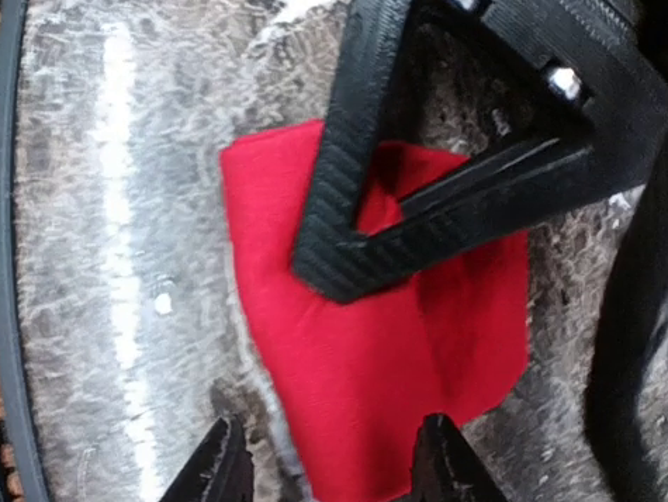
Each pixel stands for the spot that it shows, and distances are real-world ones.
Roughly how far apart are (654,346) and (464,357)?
0.262 ft

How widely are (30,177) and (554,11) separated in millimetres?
126

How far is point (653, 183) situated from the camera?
68 millimetres

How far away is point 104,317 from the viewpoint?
114mm

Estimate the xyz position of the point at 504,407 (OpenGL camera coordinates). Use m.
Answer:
(0.050, -0.045, -0.129)

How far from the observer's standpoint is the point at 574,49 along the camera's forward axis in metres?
0.062

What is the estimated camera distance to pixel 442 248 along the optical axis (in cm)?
9.0

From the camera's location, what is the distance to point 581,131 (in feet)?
0.237

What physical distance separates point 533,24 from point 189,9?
0.096 meters

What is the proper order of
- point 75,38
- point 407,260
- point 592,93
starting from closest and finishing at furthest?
1. point 592,93
2. point 407,260
3. point 75,38

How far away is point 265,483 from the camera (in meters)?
0.119

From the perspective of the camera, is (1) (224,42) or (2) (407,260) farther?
(1) (224,42)

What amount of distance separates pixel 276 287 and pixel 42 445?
0.084 m

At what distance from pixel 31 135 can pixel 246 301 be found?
0.078m

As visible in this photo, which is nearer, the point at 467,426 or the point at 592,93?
the point at 592,93

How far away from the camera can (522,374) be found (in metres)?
0.130

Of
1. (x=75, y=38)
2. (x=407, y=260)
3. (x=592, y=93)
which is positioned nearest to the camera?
(x=592, y=93)

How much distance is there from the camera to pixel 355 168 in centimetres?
8.7

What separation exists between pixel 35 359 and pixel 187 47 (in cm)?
9.4

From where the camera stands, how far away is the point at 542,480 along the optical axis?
131 mm

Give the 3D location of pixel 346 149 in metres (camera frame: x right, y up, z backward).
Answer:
(0.002, 0.018, -0.086)

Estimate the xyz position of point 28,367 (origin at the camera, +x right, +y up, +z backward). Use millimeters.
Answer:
(-83, -31, -110)
